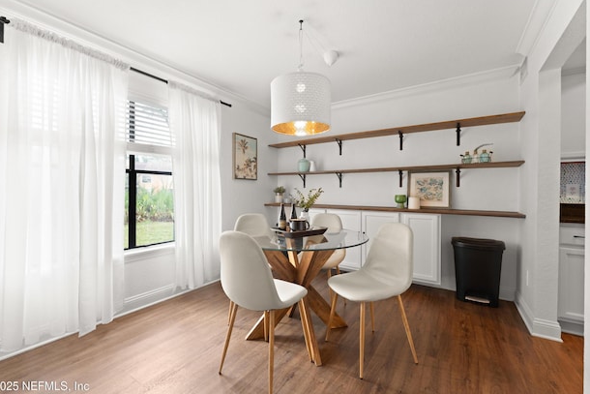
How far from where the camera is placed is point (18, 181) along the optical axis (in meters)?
1.93

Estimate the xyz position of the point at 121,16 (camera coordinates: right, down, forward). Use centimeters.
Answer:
(-138, -143, 212)

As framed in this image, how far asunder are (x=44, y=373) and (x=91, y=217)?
1.13 m

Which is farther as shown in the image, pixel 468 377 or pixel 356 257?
pixel 356 257

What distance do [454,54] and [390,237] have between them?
2.01 metres

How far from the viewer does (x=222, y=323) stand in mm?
2471

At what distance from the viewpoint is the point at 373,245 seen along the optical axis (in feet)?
7.63

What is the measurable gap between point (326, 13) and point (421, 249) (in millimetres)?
2685

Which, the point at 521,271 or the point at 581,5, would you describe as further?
the point at 521,271

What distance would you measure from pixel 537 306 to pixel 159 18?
3.91 meters

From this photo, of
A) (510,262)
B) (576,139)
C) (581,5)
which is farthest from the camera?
(510,262)

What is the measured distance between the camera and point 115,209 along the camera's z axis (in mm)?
2500

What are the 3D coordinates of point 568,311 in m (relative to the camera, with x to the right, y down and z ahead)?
(2.31, 0.97, 2.28)

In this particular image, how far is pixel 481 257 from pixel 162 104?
387cm

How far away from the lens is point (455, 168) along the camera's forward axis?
332cm

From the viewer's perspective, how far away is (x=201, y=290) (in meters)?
3.30

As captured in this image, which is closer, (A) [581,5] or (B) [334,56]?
(A) [581,5]

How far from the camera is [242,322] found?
249cm

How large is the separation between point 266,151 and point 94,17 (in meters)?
2.77

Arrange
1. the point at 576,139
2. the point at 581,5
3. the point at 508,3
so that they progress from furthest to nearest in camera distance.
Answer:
the point at 576,139
the point at 508,3
the point at 581,5

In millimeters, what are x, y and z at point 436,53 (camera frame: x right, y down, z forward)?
(1418, -1435, 2694)

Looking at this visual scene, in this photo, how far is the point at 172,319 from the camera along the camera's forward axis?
2559 millimetres

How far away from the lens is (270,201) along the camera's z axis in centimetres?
468
